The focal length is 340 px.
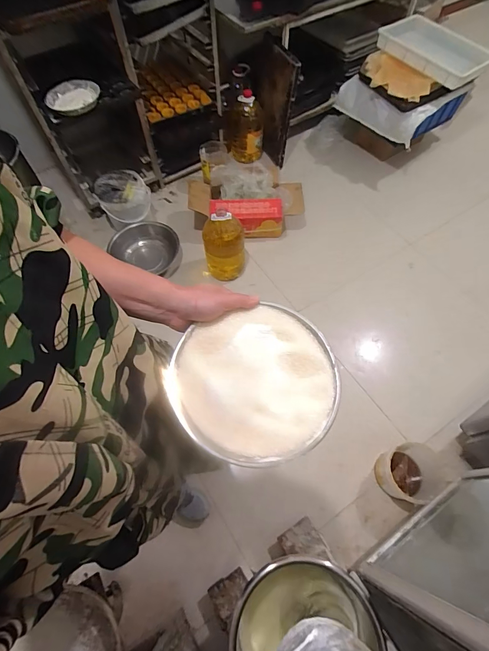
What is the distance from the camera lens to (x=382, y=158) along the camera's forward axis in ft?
7.72

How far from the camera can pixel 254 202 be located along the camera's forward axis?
6.236ft

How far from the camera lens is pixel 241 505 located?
129.4 centimetres

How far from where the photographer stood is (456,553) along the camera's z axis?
3.354ft

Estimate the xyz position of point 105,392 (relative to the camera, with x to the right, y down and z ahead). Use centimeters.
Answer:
(-14.2, 6.8, 34.3)

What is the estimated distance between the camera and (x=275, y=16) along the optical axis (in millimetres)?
1813

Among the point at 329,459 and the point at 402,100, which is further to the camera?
the point at 402,100

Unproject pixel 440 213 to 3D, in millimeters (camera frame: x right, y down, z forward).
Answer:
(1133, -647, 1949)

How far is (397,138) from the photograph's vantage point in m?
1.98

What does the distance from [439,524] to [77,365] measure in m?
1.25

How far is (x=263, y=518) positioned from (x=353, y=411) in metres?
0.60

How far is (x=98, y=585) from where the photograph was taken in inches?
33.89

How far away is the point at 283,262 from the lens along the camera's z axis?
202.0 cm

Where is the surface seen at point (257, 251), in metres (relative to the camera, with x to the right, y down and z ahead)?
(0.077, -0.451, 2.043)

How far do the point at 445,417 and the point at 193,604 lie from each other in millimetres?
1233

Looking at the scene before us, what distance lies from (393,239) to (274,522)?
159.3 centimetres

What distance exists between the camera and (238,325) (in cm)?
47.9

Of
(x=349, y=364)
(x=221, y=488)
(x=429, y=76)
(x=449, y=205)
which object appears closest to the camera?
(x=221, y=488)

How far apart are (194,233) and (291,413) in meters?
1.76

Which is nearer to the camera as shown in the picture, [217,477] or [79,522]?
[79,522]

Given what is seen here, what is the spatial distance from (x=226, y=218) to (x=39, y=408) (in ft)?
4.58

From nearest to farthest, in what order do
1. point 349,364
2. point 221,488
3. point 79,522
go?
point 79,522 → point 221,488 → point 349,364

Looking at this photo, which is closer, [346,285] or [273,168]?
[346,285]
